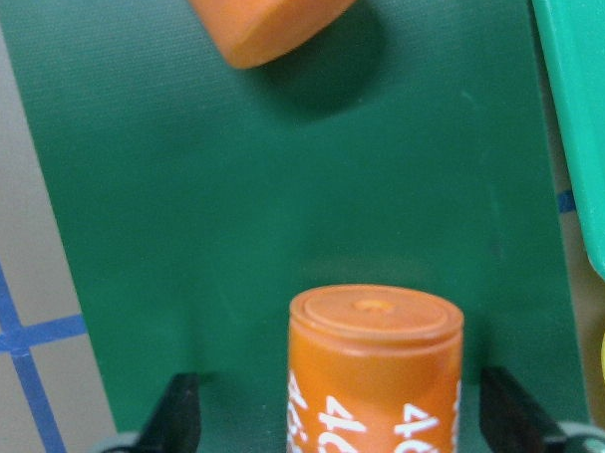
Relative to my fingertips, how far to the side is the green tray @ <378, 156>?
Right: 11 millimetres
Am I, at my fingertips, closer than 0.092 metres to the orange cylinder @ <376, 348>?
Yes
